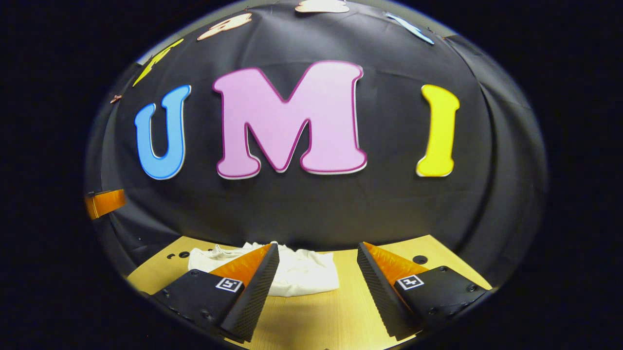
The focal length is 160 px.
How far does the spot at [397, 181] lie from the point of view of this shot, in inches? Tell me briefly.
The scene depth at the spot at [397, 181] is 14.5 in.

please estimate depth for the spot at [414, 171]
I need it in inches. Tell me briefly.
The scene depth at the spot at [414, 171] is 14.1 in.

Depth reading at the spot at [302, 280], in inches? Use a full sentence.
The estimated depth of the spot at [302, 280] from the camera is 13.2 in.

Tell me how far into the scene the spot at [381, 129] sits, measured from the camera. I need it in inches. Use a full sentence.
In this image, the depth of the spot at [381, 129] is roughly 12.7 in.

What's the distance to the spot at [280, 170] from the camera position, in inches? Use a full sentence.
Looking through the camera, the spot at [280, 170] is about 13.5 in away.

